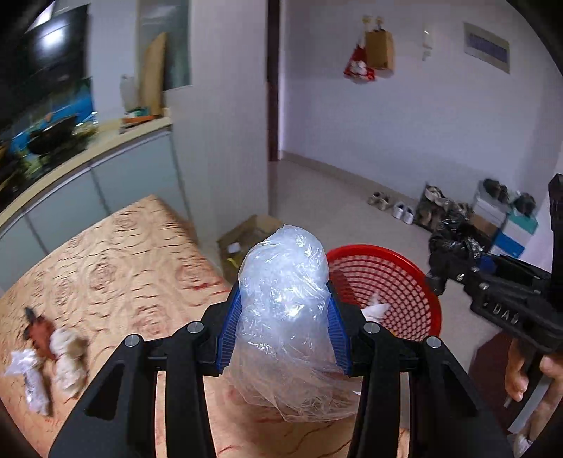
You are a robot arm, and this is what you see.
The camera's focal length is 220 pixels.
(1) What distance separates the patterned cloth seen at [116, 268] from point [159, 118]?
Solution: 759 mm
(2) What distance separates point [360, 132] from point [373, 268]?
Solution: 1640 mm
(3) What distance separates point [335, 233] from point [211, 175]?
Solution: 886 mm
(4) What distance separates point [282, 102] from point [394, 71]?
Solution: 1154 mm
(5) What distance separates the patterned cloth seen at [116, 268] from the camera?
Solution: 268 mm
